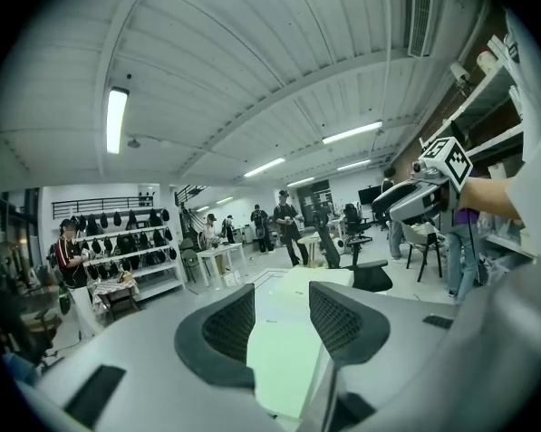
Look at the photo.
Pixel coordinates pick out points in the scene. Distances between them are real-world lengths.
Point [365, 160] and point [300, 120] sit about 315 centimetres from each other.
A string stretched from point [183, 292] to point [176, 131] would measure 304 centimetres.
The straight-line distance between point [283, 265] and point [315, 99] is 343 centimetres.
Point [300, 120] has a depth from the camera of 227 centimetres.
